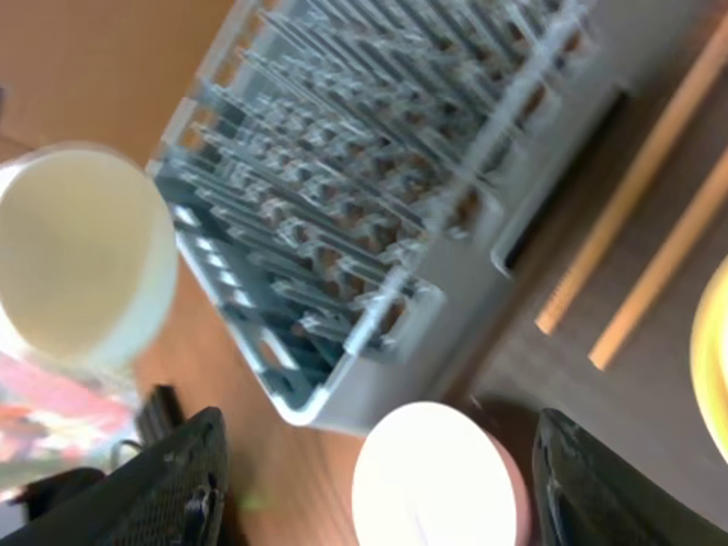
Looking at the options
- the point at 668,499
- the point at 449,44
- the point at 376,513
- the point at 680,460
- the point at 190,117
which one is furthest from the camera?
the point at 190,117

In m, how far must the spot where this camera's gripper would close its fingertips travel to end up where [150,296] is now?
0.120

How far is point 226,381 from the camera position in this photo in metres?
0.577

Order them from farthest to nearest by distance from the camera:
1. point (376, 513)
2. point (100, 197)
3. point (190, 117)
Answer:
1. point (190, 117)
2. point (376, 513)
3. point (100, 197)

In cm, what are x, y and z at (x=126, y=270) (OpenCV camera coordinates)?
(-8.3, -0.1, 17.4)

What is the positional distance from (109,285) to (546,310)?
26.9 centimetres

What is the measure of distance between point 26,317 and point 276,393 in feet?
0.735

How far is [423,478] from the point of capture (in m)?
0.356

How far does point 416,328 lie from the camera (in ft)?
1.112

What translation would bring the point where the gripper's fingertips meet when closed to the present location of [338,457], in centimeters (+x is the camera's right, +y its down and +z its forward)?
(-2.3, 12.6, 33.3)

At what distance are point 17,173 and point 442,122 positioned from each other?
354mm

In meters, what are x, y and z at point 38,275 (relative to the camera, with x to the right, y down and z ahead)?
(-0.103, 0.001, 0.157)

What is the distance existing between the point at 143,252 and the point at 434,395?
0.255 metres

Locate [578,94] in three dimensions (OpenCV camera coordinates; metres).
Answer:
(0.138, -0.114, 0.310)

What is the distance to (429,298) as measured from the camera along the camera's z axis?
0.335m

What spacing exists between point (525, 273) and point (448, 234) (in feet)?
0.249

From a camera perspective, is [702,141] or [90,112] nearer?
[702,141]

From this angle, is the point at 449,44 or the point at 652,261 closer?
the point at 652,261

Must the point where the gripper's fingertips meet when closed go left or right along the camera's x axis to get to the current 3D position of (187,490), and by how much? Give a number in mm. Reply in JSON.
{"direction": "left", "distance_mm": 29}

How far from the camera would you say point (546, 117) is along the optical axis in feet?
1.012

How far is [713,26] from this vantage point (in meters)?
0.313

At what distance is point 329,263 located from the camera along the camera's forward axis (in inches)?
19.21

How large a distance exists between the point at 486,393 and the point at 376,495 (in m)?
0.107

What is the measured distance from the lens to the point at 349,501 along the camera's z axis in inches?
15.99

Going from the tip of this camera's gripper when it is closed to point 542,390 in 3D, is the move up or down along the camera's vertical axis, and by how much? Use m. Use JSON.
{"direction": "down", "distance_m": 0.043}

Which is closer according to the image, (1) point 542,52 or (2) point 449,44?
(1) point 542,52

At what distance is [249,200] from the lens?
0.619 meters
